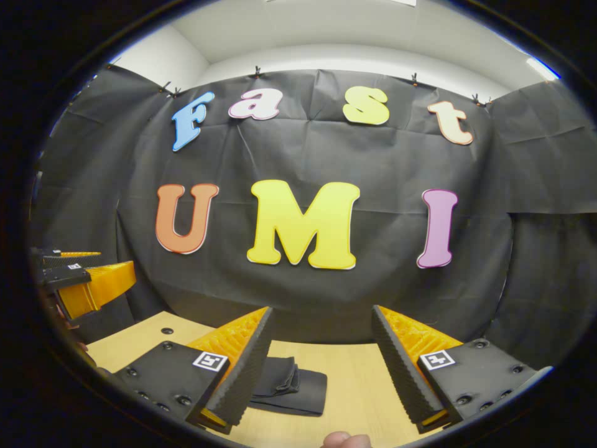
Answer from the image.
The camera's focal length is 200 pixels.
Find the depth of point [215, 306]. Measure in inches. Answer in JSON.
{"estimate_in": 25.3}

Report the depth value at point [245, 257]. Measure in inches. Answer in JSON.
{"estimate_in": 25.0}

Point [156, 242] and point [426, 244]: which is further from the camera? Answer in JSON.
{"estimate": "point [156, 242]"}

